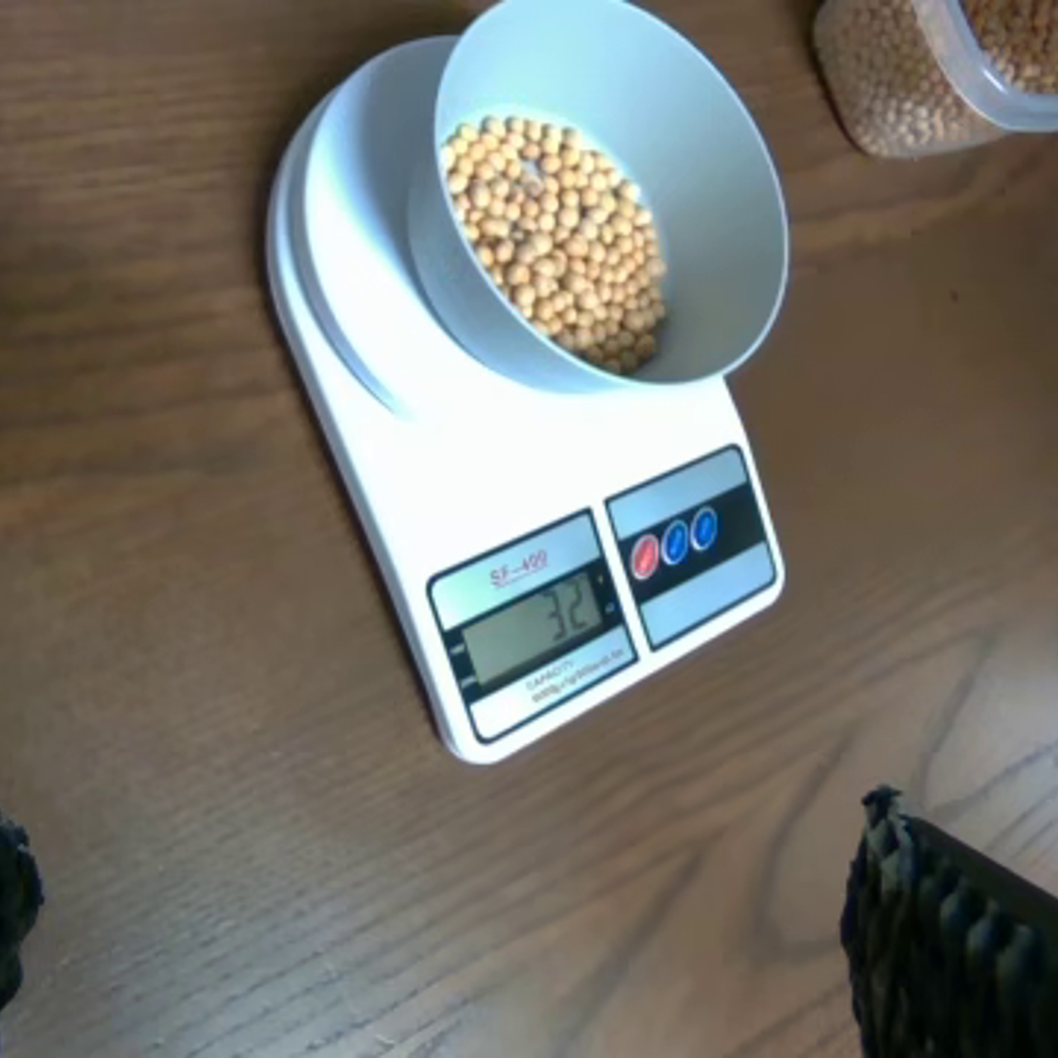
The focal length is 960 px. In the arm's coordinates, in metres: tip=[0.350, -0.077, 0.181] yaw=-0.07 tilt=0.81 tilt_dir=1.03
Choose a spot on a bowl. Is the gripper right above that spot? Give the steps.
Bowl: pixel (580, 63)
Spot straight below the gripper: (139, 801)
Gap right in the image ≈ 0.103 m
Gap up in the image ≈ 0.224 m
Image right, in the arm's axes = (cos(yaw), sin(yaw)) = (cos(-0.07), sin(-0.07)) = (0.998, -0.070)
Image up, in the arm's axes = (-sin(yaw), cos(yaw)) = (0.070, 0.998)
Move = gap right * image right + gap up * image up = 0.103 * (0.998, -0.070) + 0.224 * (0.070, 0.998) = (0.118, 0.216) m
New position = tip + move = (0.350, -0.077) + (0.118, 0.216) = (0.468, 0.139) m
Length of the move = sqrt(0.118^2 + 0.216^2) = 0.246 m
Lined up (within 0.02 m)? 0.246 >= 0.02, so no
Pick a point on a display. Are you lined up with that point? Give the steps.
Display: pixel (548, 618)
Spot straight below the gripper: (139, 801)
Gap right in the image ≈ 0.121 m
Gap up in the image ≈ 0.059 m
Image right, in the arm's axes = (cos(yaw), sin(yaw)) = (cos(-0.07), sin(-0.07)) = (0.998, -0.070)
Image up, in the arm's axes = (-sin(yaw), cos(yaw)) = (0.070, 0.998)
Move = gap right * image right + gap up * image up = 0.121 * (0.998, -0.070) + 0.059 * (0.070, 0.998) = (0.125, 0.050) m
New position = tip + move = (0.350, -0.077) + (0.125, 0.050) = (0.475, -0.027) m
Length of the move = sqrt(0.125^2 + 0.050^2) = 0.135 m
Lined up (within 0.02 m)? 0.135 >= 0.02, so no
